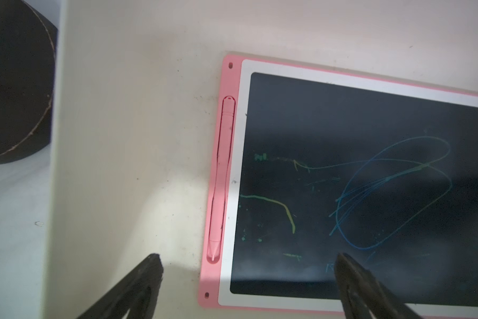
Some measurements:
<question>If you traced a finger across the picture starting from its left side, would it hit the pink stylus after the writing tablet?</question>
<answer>no</answer>
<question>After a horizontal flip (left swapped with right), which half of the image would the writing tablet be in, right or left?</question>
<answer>left</answer>
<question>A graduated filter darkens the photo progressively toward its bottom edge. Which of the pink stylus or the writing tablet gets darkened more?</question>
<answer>the writing tablet</answer>
